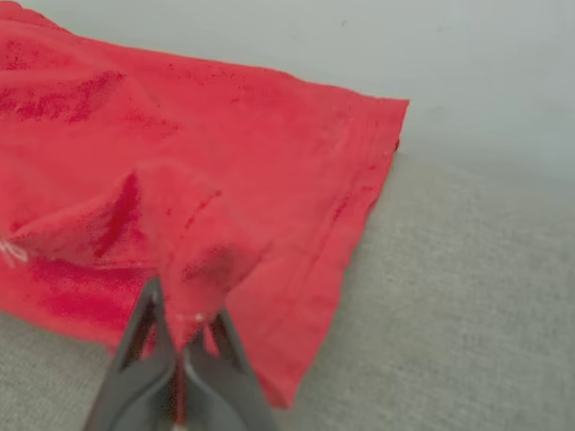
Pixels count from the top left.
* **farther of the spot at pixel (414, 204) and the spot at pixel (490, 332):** spot at pixel (414, 204)
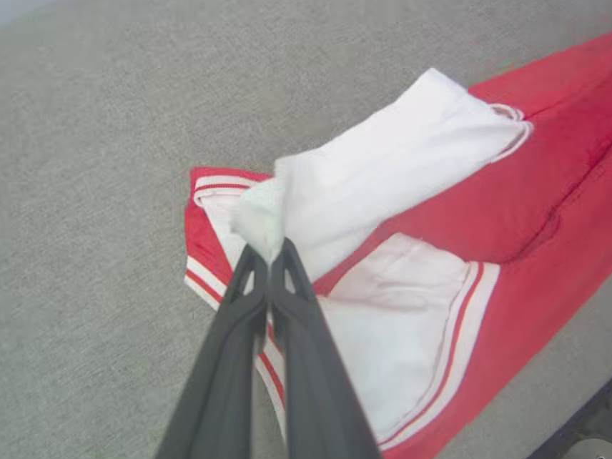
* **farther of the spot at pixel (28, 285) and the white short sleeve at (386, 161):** spot at pixel (28, 285)
